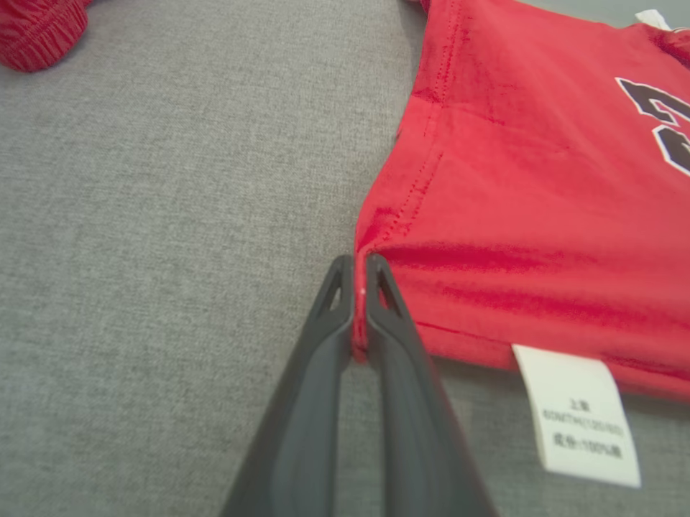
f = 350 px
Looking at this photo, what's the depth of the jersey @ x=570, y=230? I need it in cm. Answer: 13.7 centimetres.
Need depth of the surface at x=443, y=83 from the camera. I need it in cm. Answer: About 18.1 centimetres from the camera.
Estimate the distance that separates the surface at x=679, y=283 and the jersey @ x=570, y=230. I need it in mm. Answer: roughly 45 millimetres
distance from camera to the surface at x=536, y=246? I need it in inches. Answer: Close to 5.0 inches.
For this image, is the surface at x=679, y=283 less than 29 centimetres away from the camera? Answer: yes
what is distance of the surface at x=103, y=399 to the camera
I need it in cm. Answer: The surface at x=103, y=399 sits about 9.9 centimetres away.
